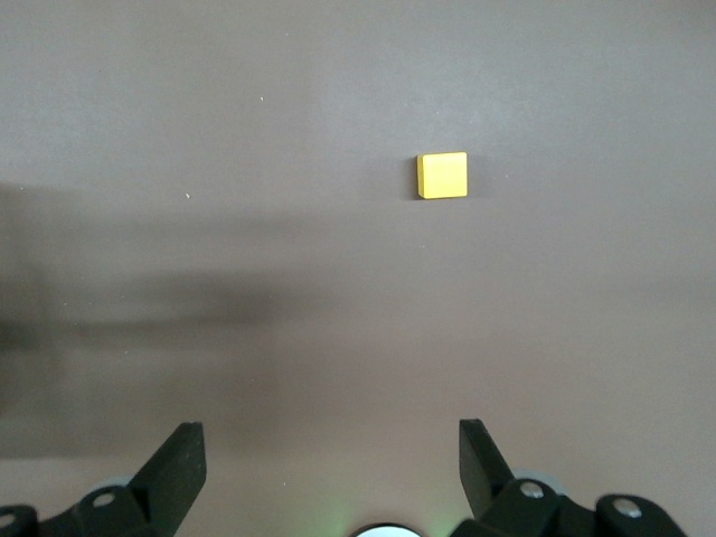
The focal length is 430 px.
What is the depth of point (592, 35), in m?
0.50
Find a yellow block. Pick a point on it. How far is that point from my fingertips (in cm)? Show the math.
Where the fingertips would meet: pixel (332, 427), depth ~ 16.4 cm
Yellow block: pixel (443, 170), depth ~ 48.7 cm
Forward = object depth - fingertip depth = 48.7 - 16.4 = 32.3 cm
Right of the fingertips ~ 10.4 cm
Down from the fingertips ~ -17.2 cm
Total distance = sqrt(forward**2 + right**2 + down**2) = sqrt(32.3**2 + 10.4**2 + (-17.2)**2) = 38.0 cm
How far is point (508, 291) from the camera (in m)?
0.58
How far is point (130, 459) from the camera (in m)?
0.64
